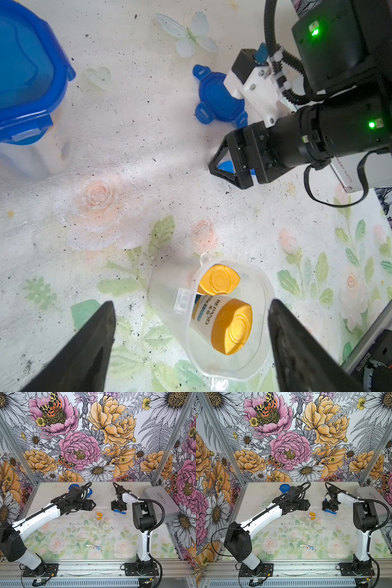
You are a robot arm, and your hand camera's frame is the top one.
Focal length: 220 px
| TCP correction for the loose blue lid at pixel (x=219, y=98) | right 2 inches, then up 2 inches |
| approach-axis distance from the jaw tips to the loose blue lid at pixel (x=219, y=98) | 13 inches |
